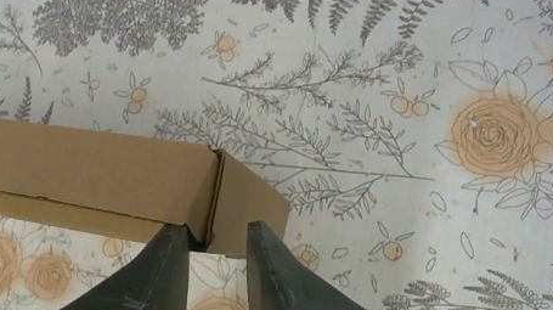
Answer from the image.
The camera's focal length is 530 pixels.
The Euclidean distance from the gripper fingertips to the cardboard near (111, 184) is 34 mm.
